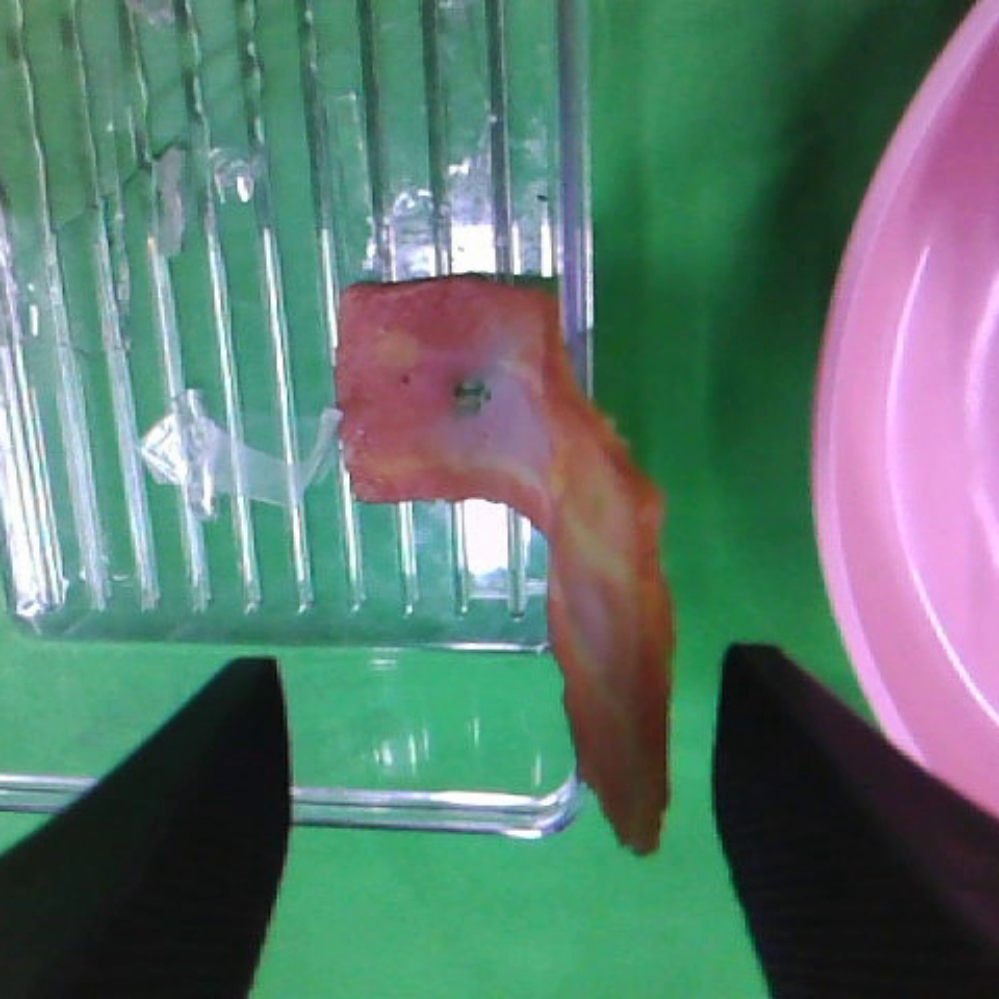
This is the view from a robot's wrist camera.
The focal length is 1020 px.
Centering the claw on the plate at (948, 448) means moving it 7.8 cm right and 1.2 cm up.
